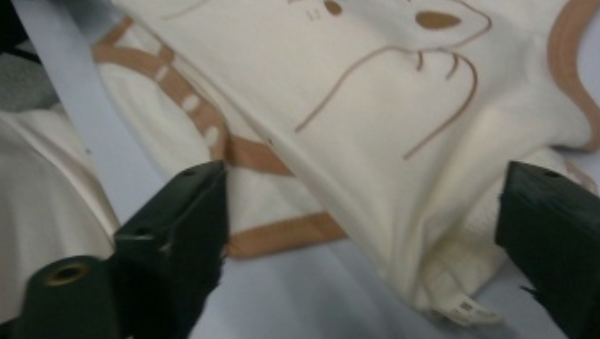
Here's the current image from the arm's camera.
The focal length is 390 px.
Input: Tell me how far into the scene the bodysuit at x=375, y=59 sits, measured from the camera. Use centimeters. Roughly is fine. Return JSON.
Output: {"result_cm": 15}
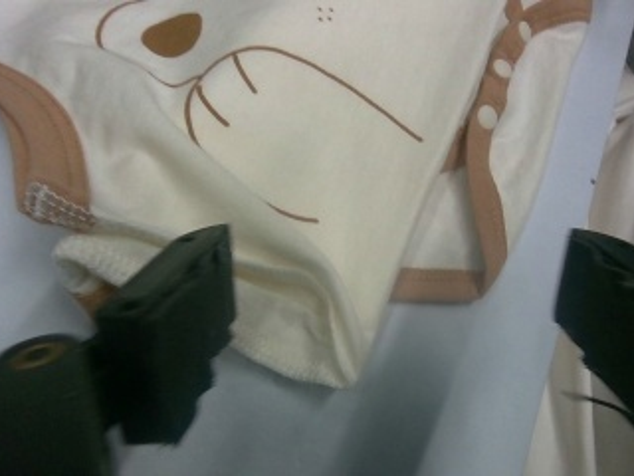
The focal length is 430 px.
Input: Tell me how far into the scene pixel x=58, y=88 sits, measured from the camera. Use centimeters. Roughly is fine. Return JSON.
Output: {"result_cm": 13}
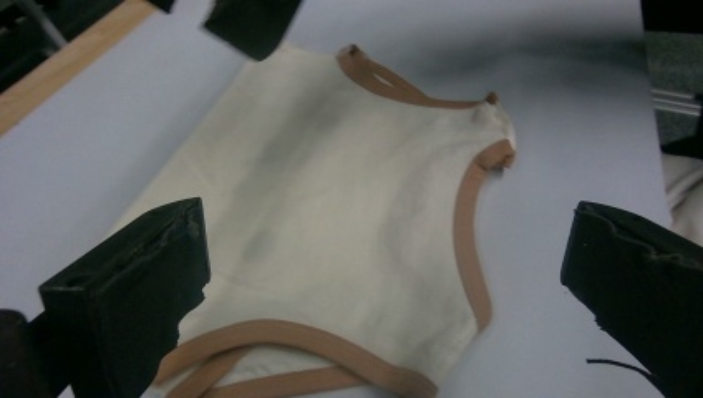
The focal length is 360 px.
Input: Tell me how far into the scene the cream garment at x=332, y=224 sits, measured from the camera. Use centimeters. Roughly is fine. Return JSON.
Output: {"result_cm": 23}
